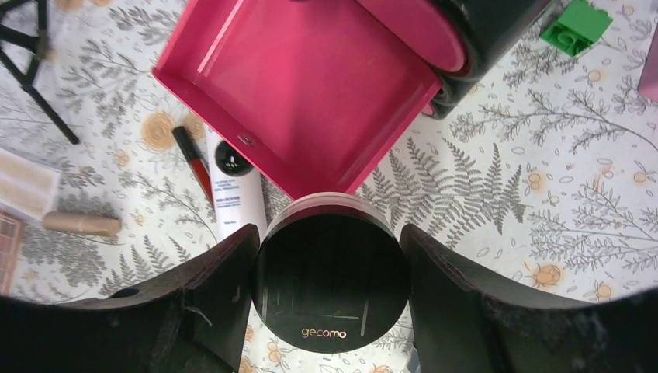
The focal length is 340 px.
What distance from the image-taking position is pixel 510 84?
11.12 inches

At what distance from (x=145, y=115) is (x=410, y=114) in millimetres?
282

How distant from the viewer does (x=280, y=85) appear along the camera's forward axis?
251 mm

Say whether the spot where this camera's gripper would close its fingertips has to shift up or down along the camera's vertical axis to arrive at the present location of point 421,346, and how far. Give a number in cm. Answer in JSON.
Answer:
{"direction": "down", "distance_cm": 3.5}

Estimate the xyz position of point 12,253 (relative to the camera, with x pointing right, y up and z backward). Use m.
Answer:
(-0.367, -0.073, -0.381)

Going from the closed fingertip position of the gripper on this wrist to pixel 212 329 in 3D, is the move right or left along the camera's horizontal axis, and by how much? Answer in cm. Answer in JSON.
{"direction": "left", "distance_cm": 3.1}

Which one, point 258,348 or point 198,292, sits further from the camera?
point 258,348

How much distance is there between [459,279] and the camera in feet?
0.276

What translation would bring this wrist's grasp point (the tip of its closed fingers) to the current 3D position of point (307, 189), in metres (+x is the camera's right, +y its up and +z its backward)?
(-0.017, 0.019, -0.097)

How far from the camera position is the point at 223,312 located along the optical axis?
3.88 inches

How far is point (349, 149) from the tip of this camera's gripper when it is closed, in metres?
0.107

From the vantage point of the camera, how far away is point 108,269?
0.362 m

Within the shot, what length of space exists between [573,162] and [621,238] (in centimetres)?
7.3

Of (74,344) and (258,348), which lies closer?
(74,344)

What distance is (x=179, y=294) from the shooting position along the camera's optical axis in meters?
0.074

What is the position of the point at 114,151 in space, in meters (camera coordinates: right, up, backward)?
(-0.232, 0.042, -0.354)

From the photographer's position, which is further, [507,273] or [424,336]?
[507,273]

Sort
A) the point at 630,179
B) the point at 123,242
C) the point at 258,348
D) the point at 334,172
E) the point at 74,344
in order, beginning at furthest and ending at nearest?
the point at 123,242 > the point at 258,348 > the point at 630,179 > the point at 334,172 > the point at 74,344

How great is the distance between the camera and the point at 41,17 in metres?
0.334

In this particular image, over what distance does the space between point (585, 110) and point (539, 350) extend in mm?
296

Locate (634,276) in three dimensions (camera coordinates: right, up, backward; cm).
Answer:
(24.8, -7.0, -27.2)

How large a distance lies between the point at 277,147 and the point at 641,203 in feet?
0.971

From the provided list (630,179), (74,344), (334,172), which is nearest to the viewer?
(74,344)

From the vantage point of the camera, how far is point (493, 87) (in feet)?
0.936

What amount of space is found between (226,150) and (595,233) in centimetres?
30.4

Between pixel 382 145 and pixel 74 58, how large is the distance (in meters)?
0.359

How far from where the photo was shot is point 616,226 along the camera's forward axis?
273 mm
